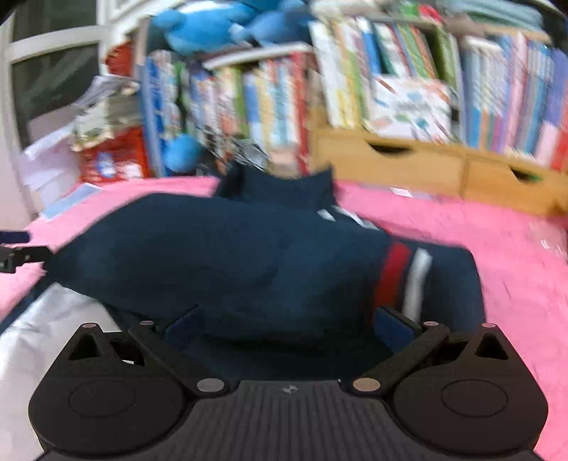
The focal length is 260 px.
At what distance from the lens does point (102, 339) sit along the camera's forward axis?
6.5cm

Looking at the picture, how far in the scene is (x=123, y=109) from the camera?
0.43 meters

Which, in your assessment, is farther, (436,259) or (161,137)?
(161,137)

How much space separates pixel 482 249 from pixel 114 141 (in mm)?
725

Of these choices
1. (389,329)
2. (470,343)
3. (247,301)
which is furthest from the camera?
(247,301)

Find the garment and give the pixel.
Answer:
[231,255]

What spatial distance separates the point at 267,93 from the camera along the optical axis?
0.41m

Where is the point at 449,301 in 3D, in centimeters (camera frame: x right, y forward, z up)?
(11.4, 16.3, -4.1)

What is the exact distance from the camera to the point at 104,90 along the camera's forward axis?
15.90 inches

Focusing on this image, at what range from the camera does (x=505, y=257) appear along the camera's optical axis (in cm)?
23.1

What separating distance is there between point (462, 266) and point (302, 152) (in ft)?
1.01

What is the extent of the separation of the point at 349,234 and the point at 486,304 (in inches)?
5.66

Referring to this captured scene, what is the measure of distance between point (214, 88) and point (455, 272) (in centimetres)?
47.9

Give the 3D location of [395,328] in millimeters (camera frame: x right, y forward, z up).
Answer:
(44, 102, -35)

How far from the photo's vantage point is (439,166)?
339 mm

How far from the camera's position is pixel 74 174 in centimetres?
59.1

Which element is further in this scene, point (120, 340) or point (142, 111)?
point (142, 111)

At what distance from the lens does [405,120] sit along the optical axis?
32.8cm
